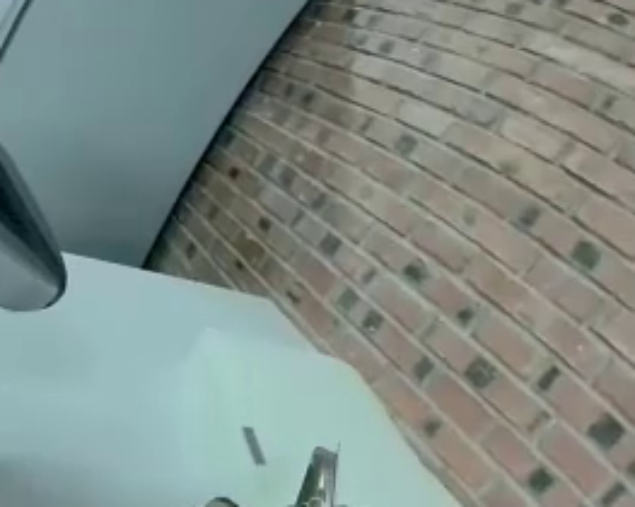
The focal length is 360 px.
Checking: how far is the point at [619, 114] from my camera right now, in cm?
Approximately 47.4 cm.
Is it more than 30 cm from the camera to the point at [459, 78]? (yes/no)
yes
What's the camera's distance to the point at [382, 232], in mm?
648 mm from the camera.
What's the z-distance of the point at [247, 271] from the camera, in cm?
Depth: 80.5 cm.
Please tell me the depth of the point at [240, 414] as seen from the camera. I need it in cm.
About 26.7 cm.
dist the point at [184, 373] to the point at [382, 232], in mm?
approx 420 mm
